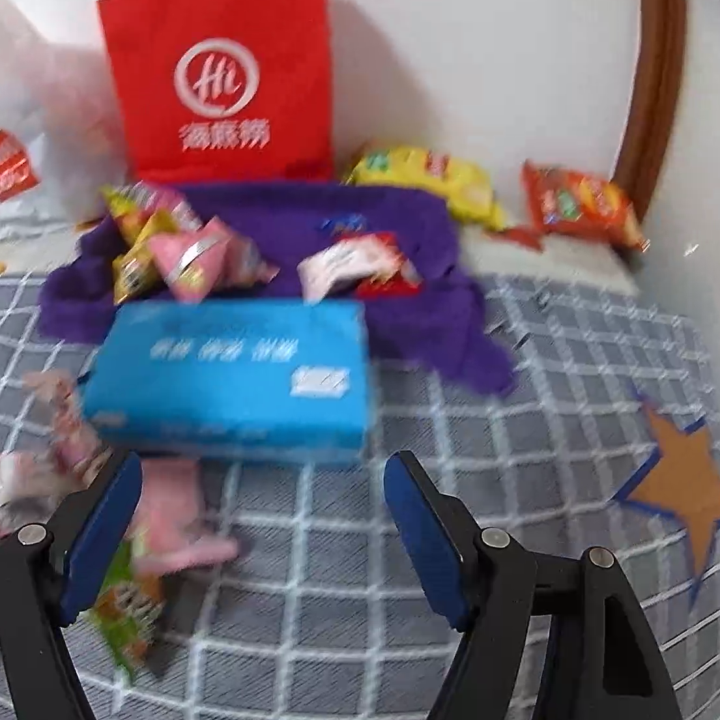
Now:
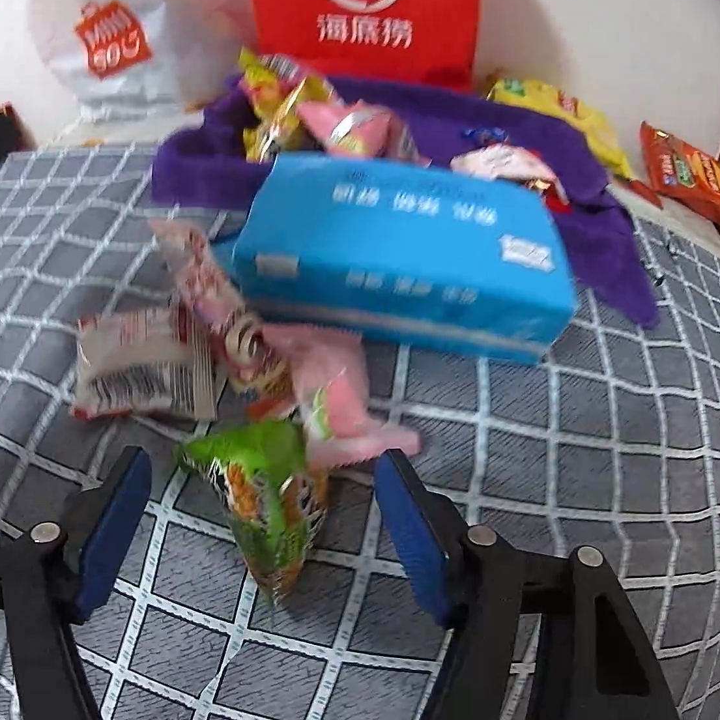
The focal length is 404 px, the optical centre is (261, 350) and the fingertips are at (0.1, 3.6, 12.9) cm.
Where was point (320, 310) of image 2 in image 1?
[158, 444]
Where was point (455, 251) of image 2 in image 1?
[249, 393]
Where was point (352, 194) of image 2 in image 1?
[168, 348]
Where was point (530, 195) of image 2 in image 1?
[348, 308]
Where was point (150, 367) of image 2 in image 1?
[39, 498]
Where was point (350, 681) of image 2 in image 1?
out of view
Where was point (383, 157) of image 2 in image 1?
[219, 286]
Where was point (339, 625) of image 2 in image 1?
[188, 685]
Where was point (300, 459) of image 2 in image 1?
[124, 572]
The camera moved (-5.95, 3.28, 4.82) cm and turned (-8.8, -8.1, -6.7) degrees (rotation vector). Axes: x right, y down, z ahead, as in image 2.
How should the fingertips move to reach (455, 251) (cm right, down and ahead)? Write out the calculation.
Same point in image 1: (249, 393)
Lens distortion: too large to triangulate
Depth by eye ≈ 15.0 cm
Right of the camera ≈ 8.1 cm
Down from the camera ≈ -4.1 cm
Offset = (right, down, depth) − fingertips = (8.1, -4.1, 15.0) − (0.1, 3.6, 12.9) = (8.0, -7.7, 2.1) cm
Between the fingers? no
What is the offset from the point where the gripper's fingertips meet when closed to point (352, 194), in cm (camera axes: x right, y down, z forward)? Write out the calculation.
Same point in image 1: (168, 348)
Lens distortion: too large to triangulate
Depth by eye ≈ 17.2 cm
Right of the camera ≈ 4.2 cm
Down from the camera ≈ -7.2 cm
Offset = (right, down, depth) − fingertips = (4.2, -7.2, 17.2) − (0.1, 3.6, 12.9) = (4.1, -10.8, 4.3) cm
Between the fingers? no
